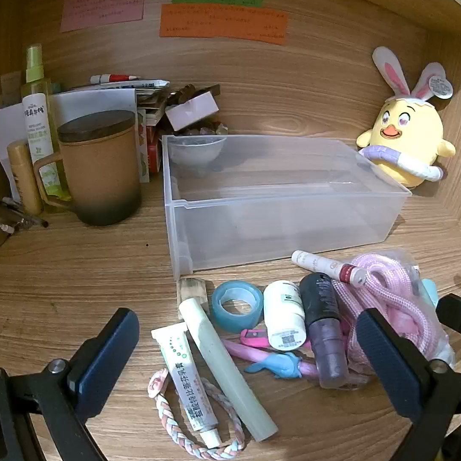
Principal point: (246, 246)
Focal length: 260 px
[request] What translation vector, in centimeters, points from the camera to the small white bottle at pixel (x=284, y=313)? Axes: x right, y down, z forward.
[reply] (2.4, 5.1, 16.7)
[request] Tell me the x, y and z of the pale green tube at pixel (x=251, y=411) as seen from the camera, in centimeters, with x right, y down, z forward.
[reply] (0.2, 10.2, 12.8)
